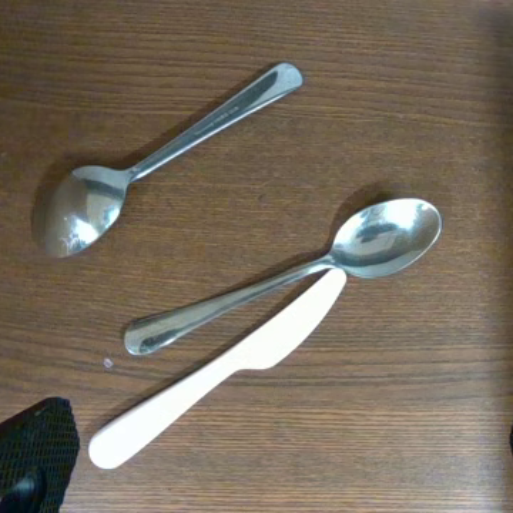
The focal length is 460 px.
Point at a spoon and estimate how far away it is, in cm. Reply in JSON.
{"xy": [386, 235], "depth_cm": 27.8}
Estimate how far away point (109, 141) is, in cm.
28.2
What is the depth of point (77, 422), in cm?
26.4
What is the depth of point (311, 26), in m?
0.30
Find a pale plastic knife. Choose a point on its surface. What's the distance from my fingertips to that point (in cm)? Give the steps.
Where the fingertips would meet: at (293, 421), depth ≈ 9.5 cm
Pale plastic knife: at (260, 351), depth ≈ 27.0 cm
Ahead = object depth − fingertip depth = 27.0 − 9.5 = 17.5 cm
Right of the fingertips ≈ -2.1 cm
Down from the fingertips ≈ 2.1 cm
Straight-line distance = √(ahead² + right² + down²) = √(17.5² + (-2.1)² + 2.1²) = 17.8 cm
